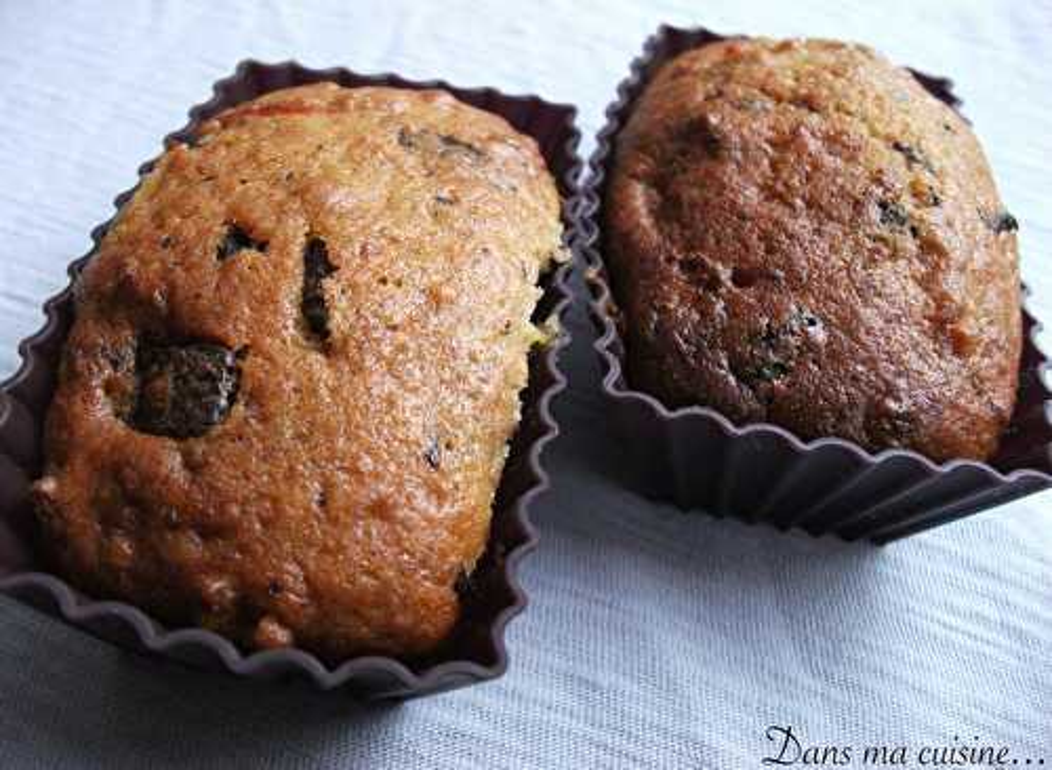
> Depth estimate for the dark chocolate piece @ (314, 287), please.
~20.2 centimeters.
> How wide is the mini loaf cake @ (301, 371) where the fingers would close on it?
~6.1 centimeters.
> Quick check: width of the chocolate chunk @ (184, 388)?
~1.3 centimeters.
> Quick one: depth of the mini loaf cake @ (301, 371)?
~19.5 centimeters.
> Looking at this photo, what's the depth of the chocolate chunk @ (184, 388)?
~19.5 centimeters.
